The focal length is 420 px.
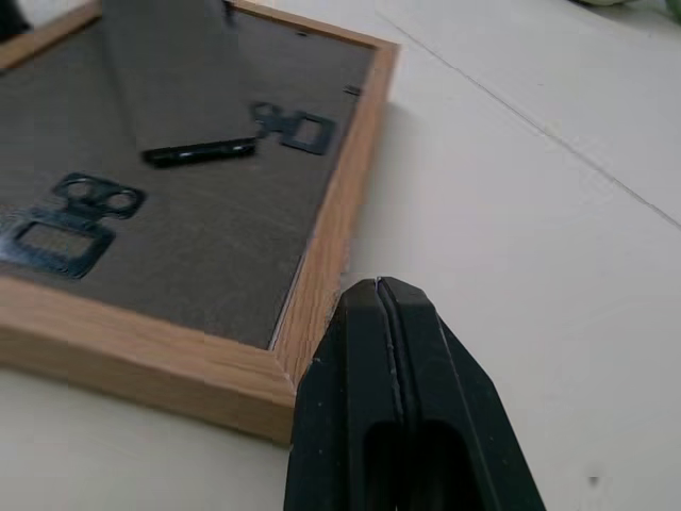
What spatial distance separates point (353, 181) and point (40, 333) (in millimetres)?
91

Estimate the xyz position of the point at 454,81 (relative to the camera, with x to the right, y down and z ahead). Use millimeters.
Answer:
(67, -98, 236)

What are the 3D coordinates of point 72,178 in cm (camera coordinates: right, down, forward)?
(-7.2, -2.1, 11.3)

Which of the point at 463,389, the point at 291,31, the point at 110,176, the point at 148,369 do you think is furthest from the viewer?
the point at 291,31

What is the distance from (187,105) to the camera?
0.134m

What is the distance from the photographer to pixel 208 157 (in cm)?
12.6

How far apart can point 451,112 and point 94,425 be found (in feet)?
0.657

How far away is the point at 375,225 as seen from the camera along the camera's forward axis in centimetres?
15.3

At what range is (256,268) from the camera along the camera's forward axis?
105 mm

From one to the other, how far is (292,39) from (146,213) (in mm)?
121

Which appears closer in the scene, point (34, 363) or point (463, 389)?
point (463, 389)

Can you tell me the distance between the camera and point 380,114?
0.164 metres

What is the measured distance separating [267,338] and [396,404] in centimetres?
3.9

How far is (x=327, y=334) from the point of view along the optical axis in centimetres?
7.7

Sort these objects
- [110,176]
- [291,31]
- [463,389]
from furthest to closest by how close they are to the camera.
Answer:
[291,31] > [110,176] > [463,389]

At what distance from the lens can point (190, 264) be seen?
0.339ft

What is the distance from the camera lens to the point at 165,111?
5.09 inches

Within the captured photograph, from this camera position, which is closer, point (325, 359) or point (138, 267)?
point (325, 359)

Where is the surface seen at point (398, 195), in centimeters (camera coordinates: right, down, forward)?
(2.4, -2.4, 16.7)

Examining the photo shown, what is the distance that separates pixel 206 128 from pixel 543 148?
0.165 metres

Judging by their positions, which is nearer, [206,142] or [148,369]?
[148,369]

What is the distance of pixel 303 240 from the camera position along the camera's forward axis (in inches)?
4.46

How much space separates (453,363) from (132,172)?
10.1 cm
